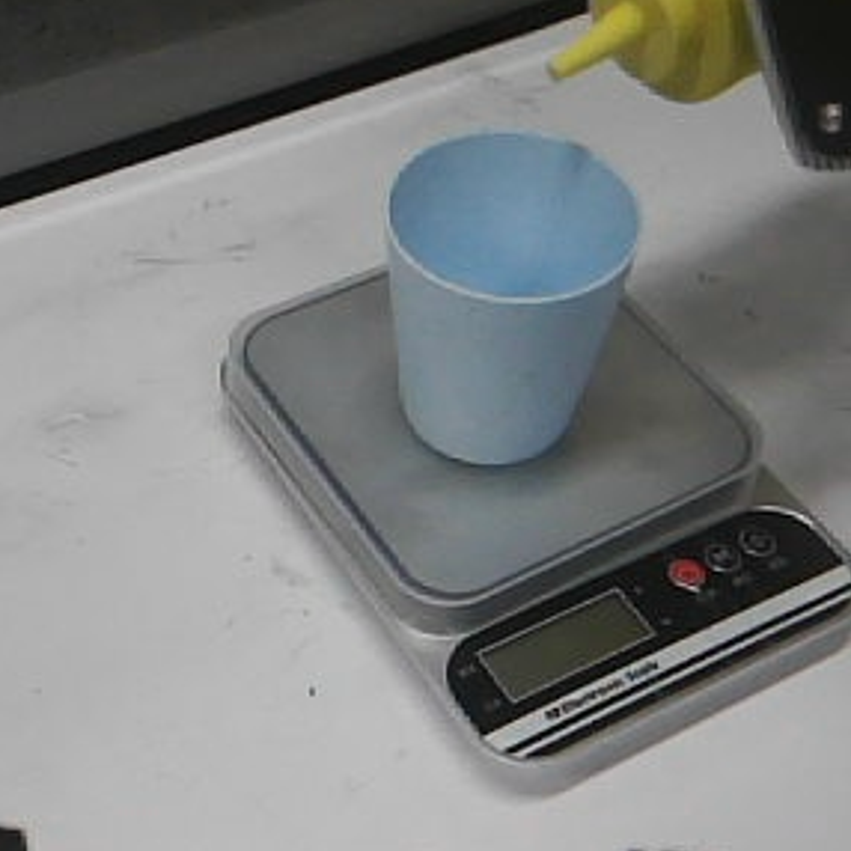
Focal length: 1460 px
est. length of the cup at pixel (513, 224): 10 cm
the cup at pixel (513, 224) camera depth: 46 cm
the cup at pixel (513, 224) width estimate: 7 cm
